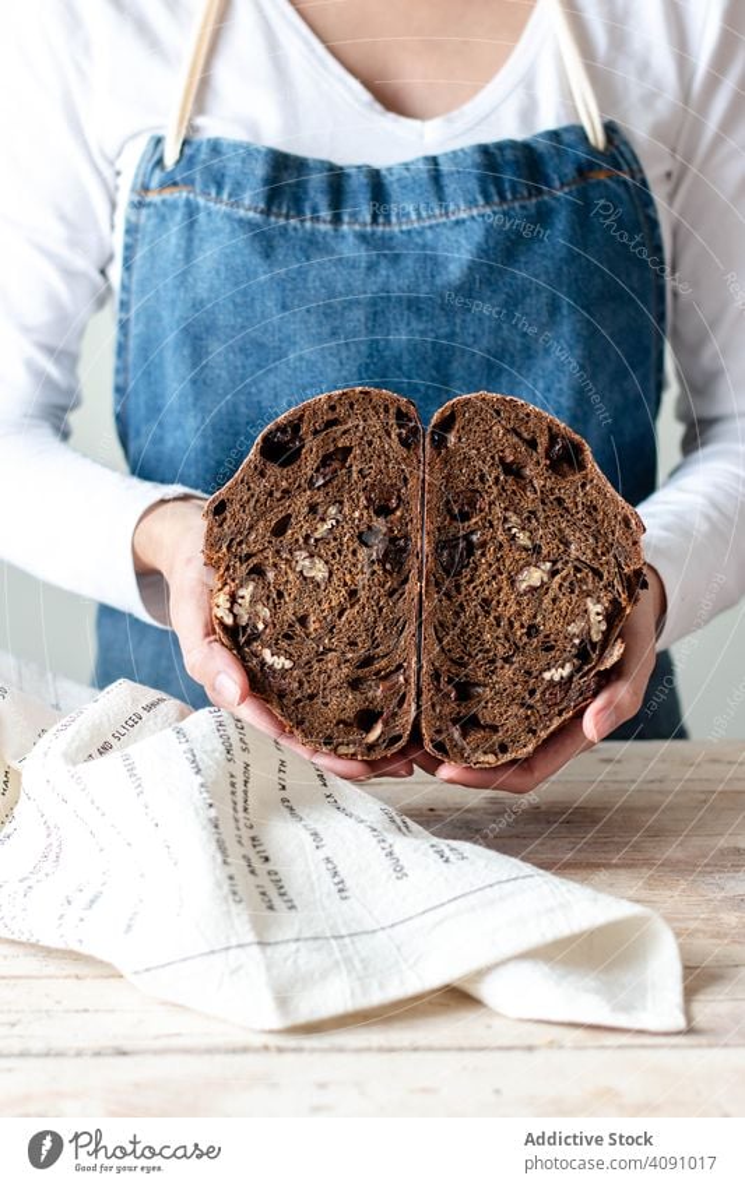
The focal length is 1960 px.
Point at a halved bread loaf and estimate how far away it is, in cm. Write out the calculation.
Pixel: (473, 573)
Edges: (204, 552), (636, 594)
Span in the image = √((636 − 204)² + (594 − 552)²) = 434 px
Physical span ≈ 21.0 cm
Distance from the camera = focal length × physical span ÷ span in the image = 1960 × 21.0 ÷ 434 = 94.8 cm
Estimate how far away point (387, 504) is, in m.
0.945
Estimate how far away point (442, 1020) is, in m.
0.829
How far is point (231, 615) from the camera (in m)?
0.955
